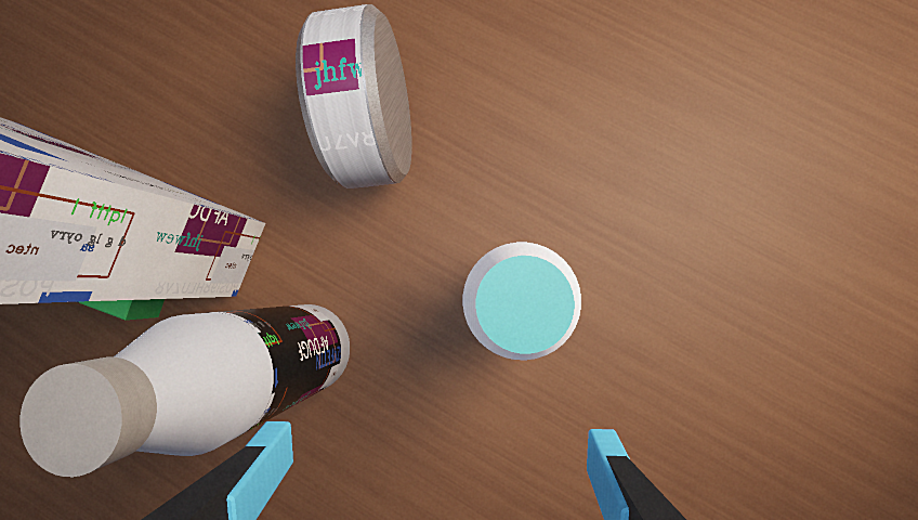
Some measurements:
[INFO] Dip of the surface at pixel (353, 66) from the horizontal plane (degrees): 2°
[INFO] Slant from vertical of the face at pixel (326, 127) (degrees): 57°
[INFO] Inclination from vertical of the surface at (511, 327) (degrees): 90°
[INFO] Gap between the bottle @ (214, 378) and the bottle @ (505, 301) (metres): 0.078 m
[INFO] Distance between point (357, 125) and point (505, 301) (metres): 0.110 m
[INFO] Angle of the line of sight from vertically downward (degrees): 7°
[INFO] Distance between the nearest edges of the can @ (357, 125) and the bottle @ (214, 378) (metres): 0.067 m
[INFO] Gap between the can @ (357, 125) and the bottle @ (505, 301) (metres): 0.062 m
